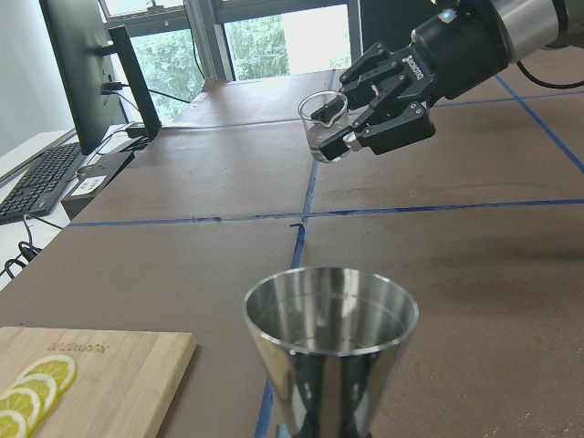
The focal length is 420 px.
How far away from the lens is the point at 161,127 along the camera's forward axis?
1119 millimetres

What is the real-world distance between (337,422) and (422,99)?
9.33 inches

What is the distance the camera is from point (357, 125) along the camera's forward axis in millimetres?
338

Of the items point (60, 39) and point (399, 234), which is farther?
point (60, 39)

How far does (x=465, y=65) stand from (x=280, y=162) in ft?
1.59

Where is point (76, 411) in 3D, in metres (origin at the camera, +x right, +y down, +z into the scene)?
(-0.190, 0.167, 0.371)

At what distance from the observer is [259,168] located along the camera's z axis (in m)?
0.78

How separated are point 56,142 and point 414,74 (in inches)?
53.78

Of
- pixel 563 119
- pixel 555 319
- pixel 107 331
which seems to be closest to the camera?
pixel 555 319

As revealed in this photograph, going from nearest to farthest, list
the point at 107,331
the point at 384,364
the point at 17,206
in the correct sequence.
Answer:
1. the point at 384,364
2. the point at 107,331
3. the point at 17,206

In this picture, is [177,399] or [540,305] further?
[540,305]

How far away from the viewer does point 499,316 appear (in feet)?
1.36

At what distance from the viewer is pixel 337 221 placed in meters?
0.59

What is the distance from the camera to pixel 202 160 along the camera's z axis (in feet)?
2.78

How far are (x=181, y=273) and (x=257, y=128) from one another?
0.50 m

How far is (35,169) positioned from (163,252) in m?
0.82

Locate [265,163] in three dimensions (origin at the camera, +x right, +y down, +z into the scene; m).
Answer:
(-0.049, -0.108, 0.791)

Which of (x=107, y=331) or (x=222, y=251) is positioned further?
(x=222, y=251)

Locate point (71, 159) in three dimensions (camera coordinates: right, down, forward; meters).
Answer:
(-0.627, -0.177, 1.204)

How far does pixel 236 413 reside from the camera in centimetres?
36.8

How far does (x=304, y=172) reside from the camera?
73.5 cm

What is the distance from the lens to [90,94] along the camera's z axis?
909 mm

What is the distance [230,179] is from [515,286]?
0.49 m
